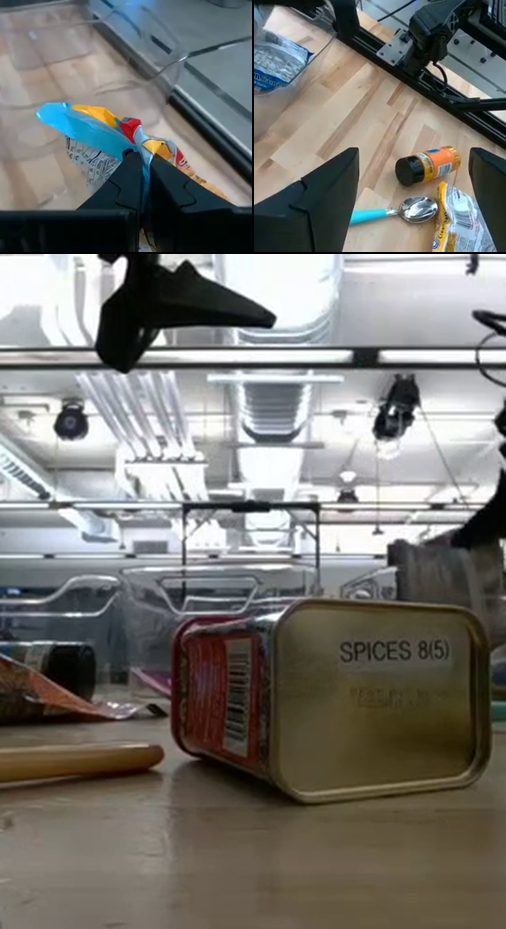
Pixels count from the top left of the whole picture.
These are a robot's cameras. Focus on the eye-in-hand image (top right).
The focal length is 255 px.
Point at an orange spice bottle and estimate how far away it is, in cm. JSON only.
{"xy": [427, 166], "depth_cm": 39.1}
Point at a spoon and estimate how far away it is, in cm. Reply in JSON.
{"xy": [399, 212], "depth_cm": 36.7}
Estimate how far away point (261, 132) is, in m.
0.355
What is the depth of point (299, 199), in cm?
6.3
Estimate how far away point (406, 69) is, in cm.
57.0
